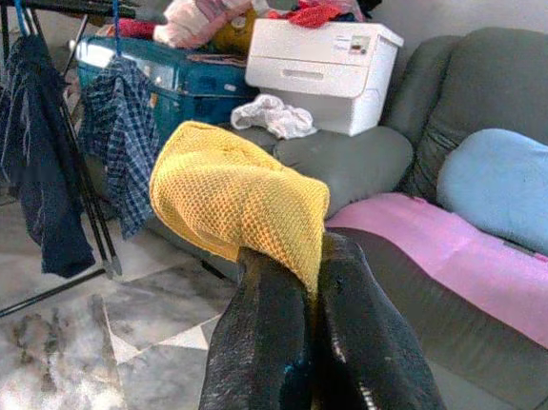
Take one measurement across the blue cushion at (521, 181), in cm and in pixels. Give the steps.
Physical size ≈ 25.9 cm
Endpoints: (499, 236), (538, 143)
Size in pixels = √((538 − 499)² + (236 − 143)²) = 101 px
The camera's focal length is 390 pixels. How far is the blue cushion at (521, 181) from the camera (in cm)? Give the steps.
Depth = focal length × physical size ÷ size in pixels = 390 × 25.9 ÷ 101 = 100.0 cm
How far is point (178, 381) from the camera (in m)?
0.972
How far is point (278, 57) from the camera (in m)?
1.067
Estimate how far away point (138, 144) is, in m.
0.791
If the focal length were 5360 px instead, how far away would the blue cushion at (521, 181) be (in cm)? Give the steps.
Depth = focal length × physical size ÷ size in pixels = 5360 × 25.9 ÷ 101 = 1374.5 cm
